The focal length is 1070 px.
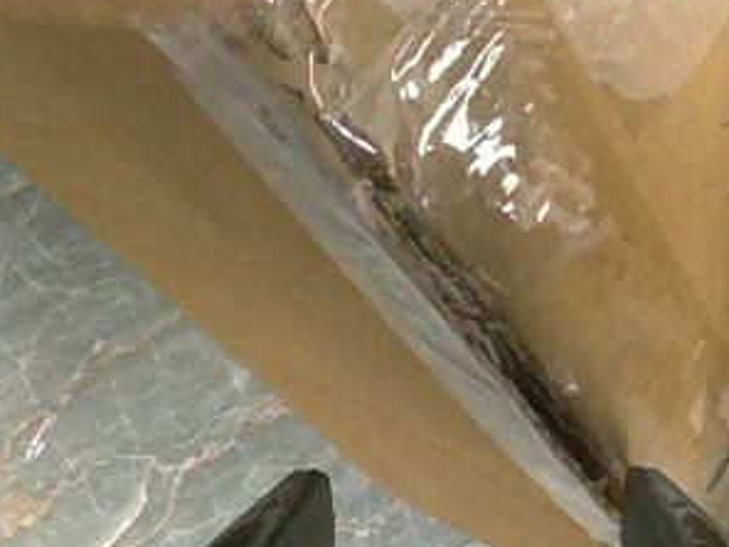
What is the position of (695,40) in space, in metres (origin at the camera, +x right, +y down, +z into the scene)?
(0.043, -0.030, 0.136)

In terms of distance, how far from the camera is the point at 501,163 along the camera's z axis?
122 millimetres

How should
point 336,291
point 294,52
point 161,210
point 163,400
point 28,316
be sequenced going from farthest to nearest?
point 163,400
point 28,316
point 161,210
point 336,291
point 294,52

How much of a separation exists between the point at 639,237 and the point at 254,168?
0.050m

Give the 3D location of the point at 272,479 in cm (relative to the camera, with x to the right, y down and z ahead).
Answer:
(-2.6, 5.9, 30.6)

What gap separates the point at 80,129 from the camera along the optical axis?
0.182 meters

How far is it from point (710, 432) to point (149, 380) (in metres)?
0.161

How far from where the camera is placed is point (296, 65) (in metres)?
0.107

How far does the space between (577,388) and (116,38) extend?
71 millimetres

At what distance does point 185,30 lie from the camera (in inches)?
4.54

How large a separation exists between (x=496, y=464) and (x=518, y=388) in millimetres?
45

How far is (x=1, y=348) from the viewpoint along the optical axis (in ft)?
0.838

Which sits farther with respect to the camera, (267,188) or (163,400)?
(163,400)

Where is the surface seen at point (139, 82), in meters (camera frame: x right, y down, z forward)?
(-0.028, -0.024, 0.140)

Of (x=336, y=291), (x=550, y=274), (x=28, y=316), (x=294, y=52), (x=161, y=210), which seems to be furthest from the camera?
(x=28, y=316)

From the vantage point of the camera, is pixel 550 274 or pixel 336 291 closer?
pixel 550 274

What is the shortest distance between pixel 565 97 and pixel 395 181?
0.025 m

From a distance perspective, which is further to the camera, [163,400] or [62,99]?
[163,400]

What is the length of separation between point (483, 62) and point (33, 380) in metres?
0.176

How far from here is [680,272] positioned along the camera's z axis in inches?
5.70

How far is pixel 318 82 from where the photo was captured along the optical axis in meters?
0.109

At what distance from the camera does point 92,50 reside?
0.141 metres

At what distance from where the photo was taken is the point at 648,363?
14.6 cm
